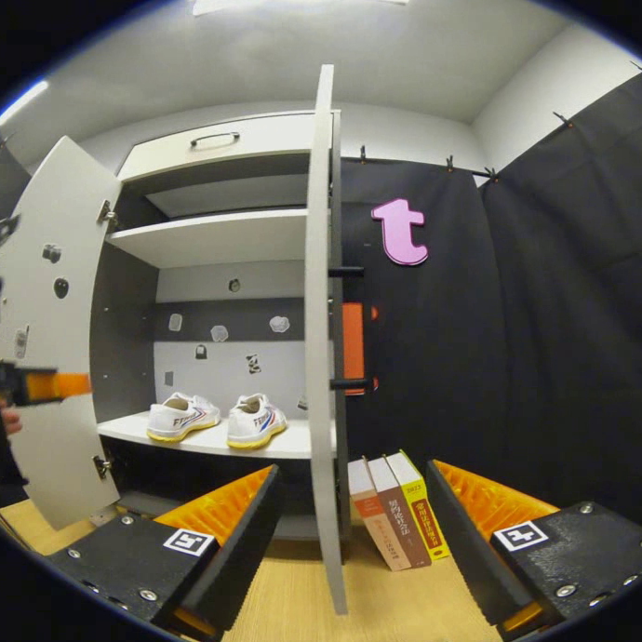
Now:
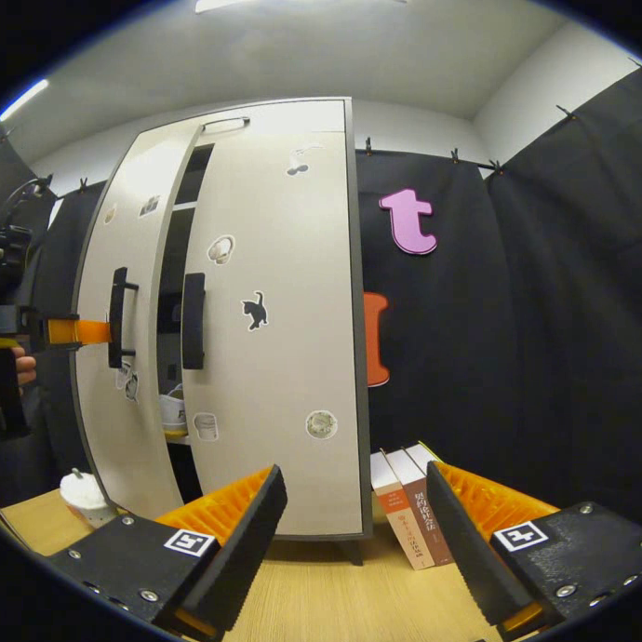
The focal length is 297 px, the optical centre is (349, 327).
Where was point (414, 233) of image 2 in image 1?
[405, 243]
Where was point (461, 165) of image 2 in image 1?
[456, 173]
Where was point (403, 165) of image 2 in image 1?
[397, 173]
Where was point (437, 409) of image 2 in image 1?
[422, 421]
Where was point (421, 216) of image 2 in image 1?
[413, 226]
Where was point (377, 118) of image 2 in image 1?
[374, 123]
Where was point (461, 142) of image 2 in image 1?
[458, 148]
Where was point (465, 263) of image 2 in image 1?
[456, 275]
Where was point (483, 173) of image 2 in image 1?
[478, 181]
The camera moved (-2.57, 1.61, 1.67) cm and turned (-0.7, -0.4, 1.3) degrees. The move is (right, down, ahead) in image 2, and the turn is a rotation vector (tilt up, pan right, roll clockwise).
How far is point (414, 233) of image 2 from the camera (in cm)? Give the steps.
Same point in image 1: (405, 243)
Lens distortion: too large to triangulate
Depth ≈ 90.0 cm
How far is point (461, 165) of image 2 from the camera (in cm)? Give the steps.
Same point in image 1: (456, 173)
Lens distortion: too large to triangulate
Depth ≈ 96.8 cm
